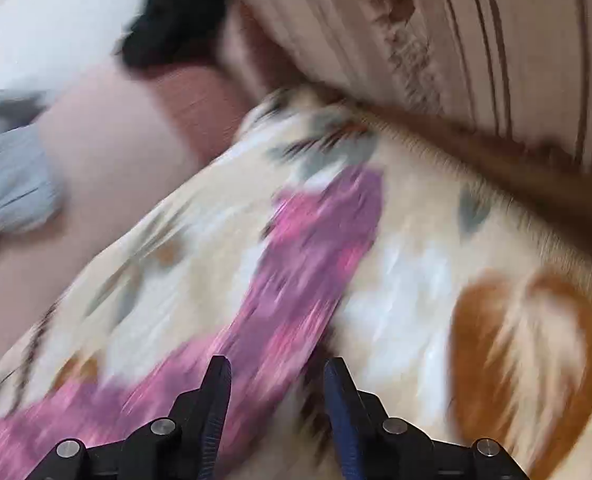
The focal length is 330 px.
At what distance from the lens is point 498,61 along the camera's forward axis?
0.559ft

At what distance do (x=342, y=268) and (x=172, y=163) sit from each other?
0.970 ft

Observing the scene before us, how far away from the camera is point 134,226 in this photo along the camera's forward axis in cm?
40.7

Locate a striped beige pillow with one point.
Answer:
(476, 26)

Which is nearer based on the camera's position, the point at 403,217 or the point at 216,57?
the point at 403,217

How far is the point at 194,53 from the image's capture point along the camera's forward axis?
37.8 cm

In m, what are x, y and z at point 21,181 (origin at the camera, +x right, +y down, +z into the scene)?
(-0.334, -0.085, 0.291)

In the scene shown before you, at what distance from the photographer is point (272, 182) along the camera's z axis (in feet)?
1.065

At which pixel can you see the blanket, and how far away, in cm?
(502, 341), 15.3 cm

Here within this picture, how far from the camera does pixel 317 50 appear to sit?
342 millimetres

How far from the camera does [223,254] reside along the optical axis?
0.283 meters

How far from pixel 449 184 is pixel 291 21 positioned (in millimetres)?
255

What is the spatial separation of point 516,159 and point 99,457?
0.998 ft

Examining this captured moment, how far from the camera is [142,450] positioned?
5.9cm

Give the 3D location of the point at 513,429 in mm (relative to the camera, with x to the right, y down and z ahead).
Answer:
(117, 93, 120)

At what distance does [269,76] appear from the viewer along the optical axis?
0.426 meters

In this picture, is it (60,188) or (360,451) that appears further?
(60,188)

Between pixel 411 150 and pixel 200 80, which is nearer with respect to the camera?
pixel 411 150

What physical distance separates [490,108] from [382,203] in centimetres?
12.6
